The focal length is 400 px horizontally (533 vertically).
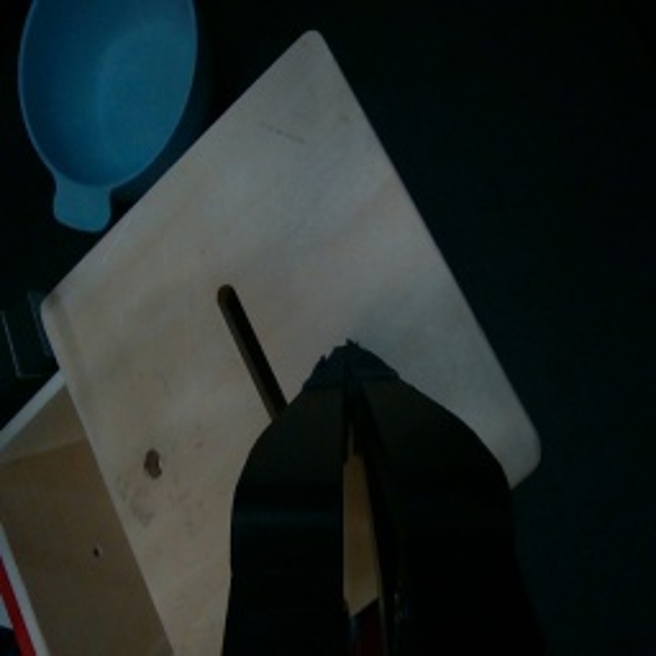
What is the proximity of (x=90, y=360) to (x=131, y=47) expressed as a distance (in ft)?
0.728

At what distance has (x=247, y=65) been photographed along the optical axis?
0.275 metres

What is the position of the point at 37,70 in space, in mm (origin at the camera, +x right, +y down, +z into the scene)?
(-210, -137, 285)

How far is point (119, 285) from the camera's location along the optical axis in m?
0.152

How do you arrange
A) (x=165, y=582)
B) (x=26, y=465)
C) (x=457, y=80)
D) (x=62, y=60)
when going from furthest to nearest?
(x=62, y=60)
(x=457, y=80)
(x=26, y=465)
(x=165, y=582)

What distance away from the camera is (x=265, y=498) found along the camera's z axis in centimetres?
7.2

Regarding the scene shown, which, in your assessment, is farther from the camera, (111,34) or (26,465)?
(111,34)

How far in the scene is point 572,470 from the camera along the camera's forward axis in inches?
8.82

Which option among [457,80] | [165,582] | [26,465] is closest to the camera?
[165,582]

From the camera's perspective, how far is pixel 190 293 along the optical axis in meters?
0.148

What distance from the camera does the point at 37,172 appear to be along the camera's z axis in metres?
0.291

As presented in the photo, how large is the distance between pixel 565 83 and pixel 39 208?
0.358 metres

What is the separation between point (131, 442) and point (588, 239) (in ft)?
0.811

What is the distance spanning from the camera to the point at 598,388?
0.736 feet

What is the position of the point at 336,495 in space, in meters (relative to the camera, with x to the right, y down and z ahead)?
(0.001, 0.023, 0.073)

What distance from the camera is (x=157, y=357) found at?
0.487ft

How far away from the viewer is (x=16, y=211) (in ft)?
0.959

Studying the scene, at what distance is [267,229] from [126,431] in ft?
0.253

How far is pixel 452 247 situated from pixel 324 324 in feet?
0.434

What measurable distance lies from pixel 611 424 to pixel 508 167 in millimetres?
124

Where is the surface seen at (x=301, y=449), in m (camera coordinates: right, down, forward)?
(-0.006, 0.020, 0.085)

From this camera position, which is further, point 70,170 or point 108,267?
point 70,170

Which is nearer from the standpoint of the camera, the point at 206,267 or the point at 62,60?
the point at 206,267
